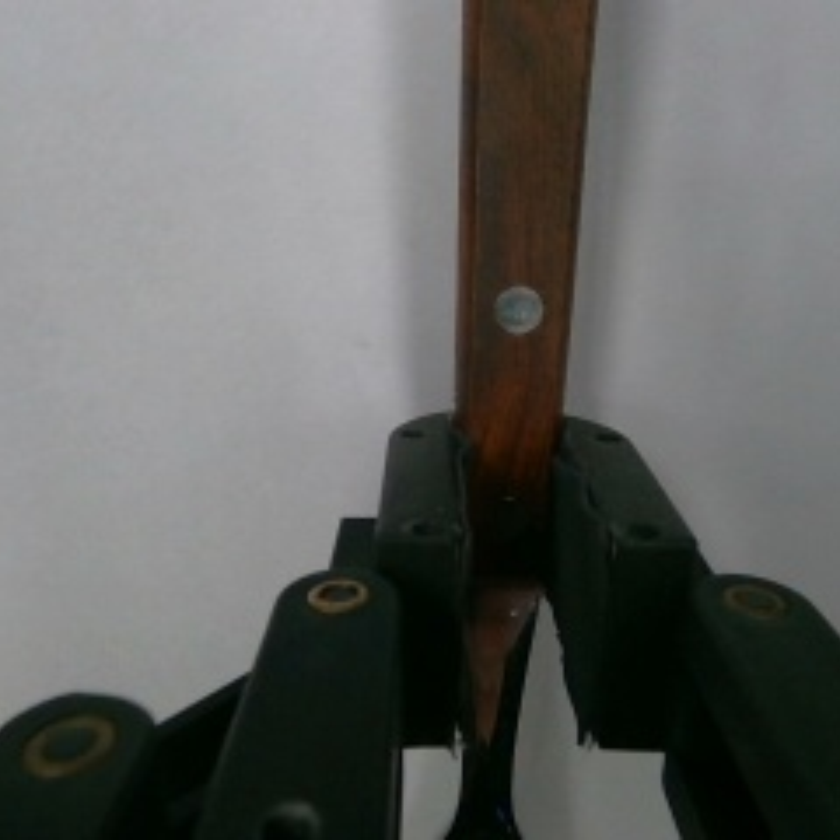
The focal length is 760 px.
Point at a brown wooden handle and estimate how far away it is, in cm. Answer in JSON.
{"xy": [526, 36], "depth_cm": 7.2}
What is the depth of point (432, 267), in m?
0.111
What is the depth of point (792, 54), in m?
0.108
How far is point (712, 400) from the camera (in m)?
0.113
